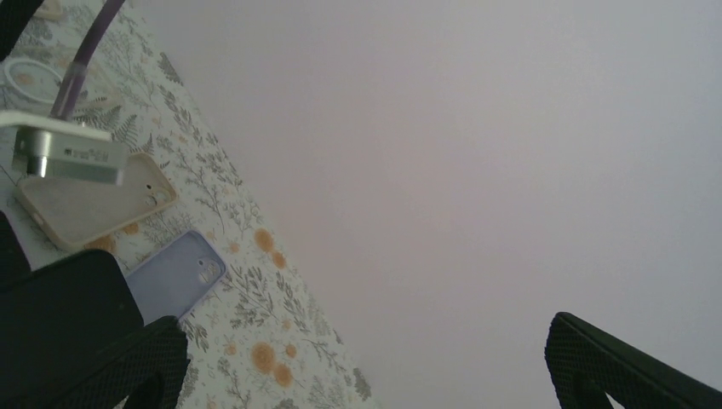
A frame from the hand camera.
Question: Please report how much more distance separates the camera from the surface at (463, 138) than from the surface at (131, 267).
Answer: Roughly 9.2 centimetres

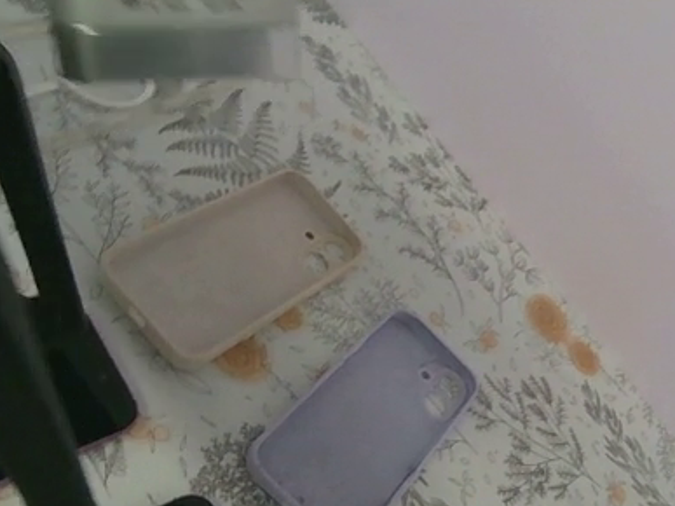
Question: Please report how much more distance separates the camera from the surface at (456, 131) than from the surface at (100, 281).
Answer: Roughly 17.9 centimetres

